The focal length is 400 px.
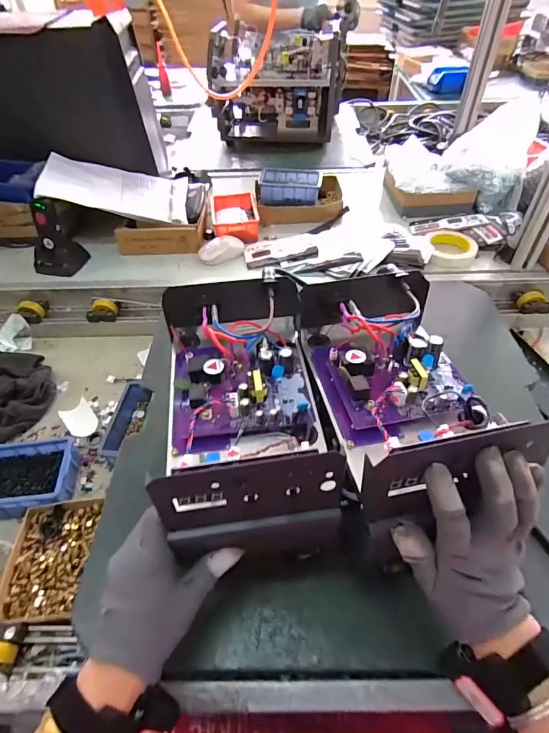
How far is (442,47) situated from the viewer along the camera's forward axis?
189.5 centimetres

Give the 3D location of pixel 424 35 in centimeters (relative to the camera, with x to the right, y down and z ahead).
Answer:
(74.5, -164.6, 201.2)

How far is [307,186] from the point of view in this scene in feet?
3.151

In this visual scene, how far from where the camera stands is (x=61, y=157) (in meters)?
0.889

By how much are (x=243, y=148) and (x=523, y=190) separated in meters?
0.813

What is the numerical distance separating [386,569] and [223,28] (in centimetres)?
142.2

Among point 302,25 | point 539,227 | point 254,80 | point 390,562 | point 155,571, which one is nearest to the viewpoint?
point 155,571

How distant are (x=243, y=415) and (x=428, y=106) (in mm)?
1674

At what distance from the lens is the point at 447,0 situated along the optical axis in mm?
1862

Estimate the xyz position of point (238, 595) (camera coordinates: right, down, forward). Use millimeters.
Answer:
(-41, 262, 463)

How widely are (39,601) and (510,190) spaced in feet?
3.664

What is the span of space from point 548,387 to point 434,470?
53.9cm

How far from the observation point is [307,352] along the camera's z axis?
46.4 centimetres

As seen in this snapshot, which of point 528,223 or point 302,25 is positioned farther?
point 302,25

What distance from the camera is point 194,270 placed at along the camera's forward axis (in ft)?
2.742

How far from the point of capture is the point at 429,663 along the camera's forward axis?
36.2cm

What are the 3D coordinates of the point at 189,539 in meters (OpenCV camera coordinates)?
(-0.073, 0.147, 0.345)

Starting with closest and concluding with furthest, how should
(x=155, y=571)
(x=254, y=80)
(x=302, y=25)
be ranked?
1. (x=155, y=571)
2. (x=254, y=80)
3. (x=302, y=25)

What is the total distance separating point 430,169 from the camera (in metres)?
0.955

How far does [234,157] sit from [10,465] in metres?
1.058

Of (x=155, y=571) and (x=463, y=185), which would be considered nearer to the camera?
(x=155, y=571)

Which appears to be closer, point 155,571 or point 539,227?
point 155,571

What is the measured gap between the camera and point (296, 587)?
1.411 ft
